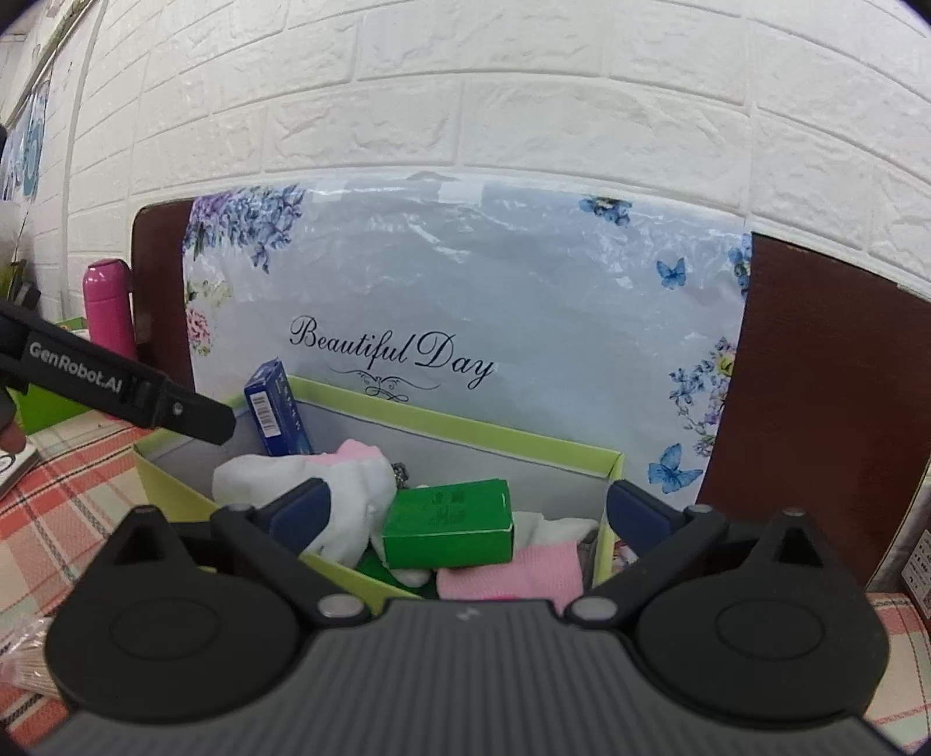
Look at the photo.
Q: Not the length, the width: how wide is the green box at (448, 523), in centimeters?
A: 6.5cm
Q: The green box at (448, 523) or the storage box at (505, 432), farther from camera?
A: the storage box
